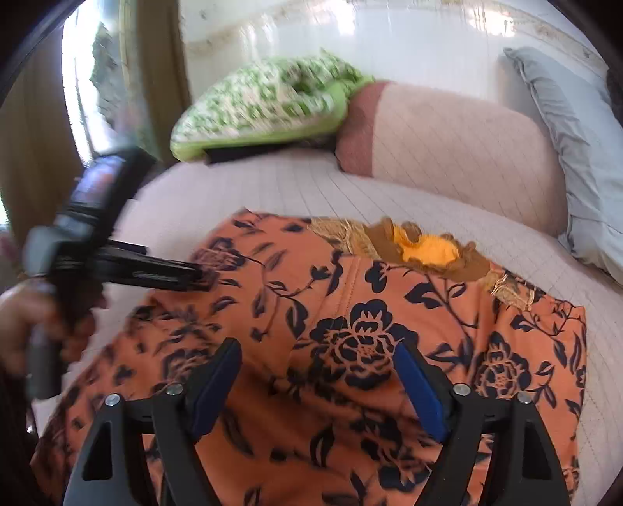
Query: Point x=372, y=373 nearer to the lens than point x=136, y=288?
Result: Yes.
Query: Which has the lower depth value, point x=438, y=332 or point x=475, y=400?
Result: Point x=475, y=400.
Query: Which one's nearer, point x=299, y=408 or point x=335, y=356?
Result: Point x=299, y=408.
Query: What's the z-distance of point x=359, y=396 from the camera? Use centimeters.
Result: 14.2 cm.
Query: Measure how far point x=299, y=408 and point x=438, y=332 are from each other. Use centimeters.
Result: 11.7 cm.
